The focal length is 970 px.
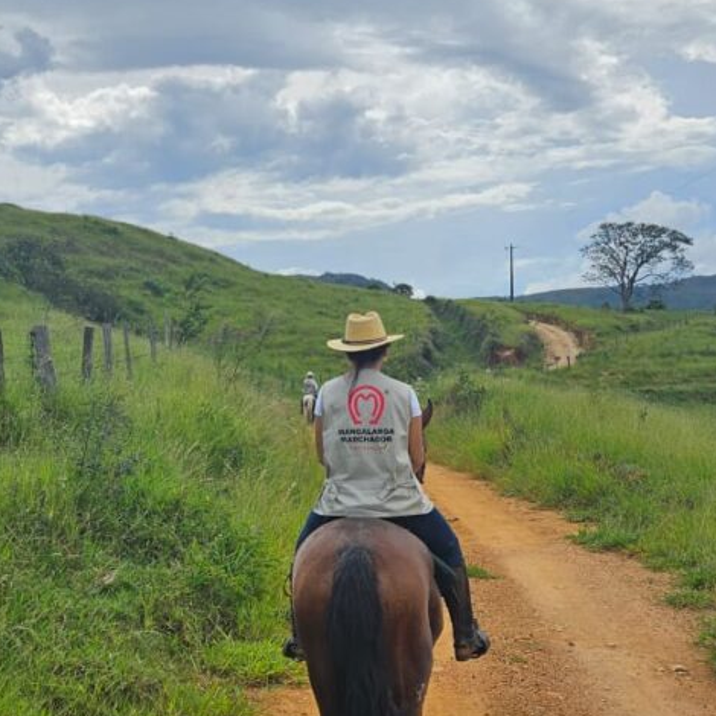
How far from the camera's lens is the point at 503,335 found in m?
43.6

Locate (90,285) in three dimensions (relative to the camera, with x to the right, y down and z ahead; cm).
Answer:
(-1003, -266, 3676)

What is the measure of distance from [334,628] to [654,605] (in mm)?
5163

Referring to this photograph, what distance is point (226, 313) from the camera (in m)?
38.6

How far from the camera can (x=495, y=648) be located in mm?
6983

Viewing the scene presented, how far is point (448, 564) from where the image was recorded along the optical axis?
4196 millimetres

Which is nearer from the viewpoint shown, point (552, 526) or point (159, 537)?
point (159, 537)

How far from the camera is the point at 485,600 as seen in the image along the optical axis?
8.17 metres

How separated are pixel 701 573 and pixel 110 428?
531cm

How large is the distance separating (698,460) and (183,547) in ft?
24.5

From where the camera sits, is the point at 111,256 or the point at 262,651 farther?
the point at 111,256

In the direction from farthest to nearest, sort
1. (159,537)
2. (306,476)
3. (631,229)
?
1. (631,229)
2. (306,476)
3. (159,537)

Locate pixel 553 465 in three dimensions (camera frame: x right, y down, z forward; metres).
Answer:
(2.67, 1.47, 13.08)

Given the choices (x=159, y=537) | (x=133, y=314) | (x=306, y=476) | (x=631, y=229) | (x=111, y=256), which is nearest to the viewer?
(x=159, y=537)

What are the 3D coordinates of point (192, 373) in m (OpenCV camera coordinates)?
(-2.53, 0.26, 14.83)

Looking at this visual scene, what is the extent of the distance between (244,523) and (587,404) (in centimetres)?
1072

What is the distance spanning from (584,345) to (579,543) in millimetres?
40131

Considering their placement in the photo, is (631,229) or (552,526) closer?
(552,526)

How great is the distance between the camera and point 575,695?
6026 mm

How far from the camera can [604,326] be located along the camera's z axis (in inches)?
2097

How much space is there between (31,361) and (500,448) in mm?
7838

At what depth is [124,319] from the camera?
33.3 m

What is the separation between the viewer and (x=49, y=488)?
651cm
